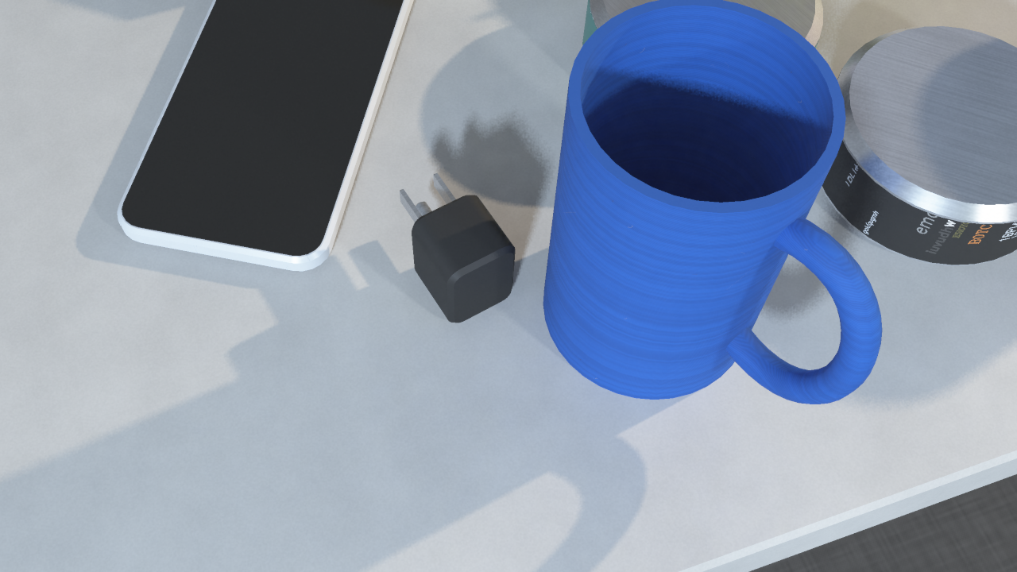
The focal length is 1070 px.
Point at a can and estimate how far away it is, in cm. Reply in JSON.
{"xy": [930, 145], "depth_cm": 35.2}
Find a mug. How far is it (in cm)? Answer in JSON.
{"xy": [685, 262], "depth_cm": 26.9}
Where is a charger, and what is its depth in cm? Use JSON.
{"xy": [460, 253], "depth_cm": 32.8}
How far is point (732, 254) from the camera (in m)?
0.27
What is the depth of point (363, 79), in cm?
39.4
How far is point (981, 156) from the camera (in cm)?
35.1
